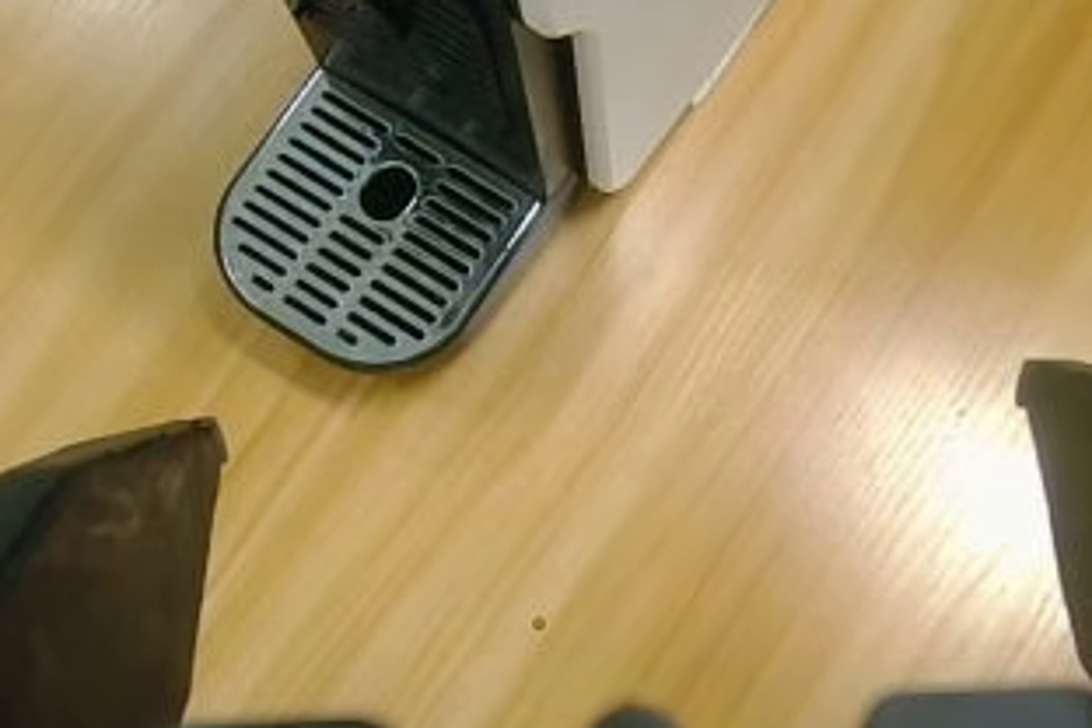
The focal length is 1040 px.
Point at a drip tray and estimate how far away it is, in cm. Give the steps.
Position in the image: (365, 236)
Endpoints: (248, 165), (482, 305)
Span in the image = sqrt((482 - 248)^2 + (305 - 165)^2) = 273 px
Real span: about 8.5 cm
Depth = focal length * real span / span in the image = 1040 * 8.5 / 273 = 32.4 cm
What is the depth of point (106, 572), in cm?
9.6
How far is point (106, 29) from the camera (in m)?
0.353
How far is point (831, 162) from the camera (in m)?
0.340
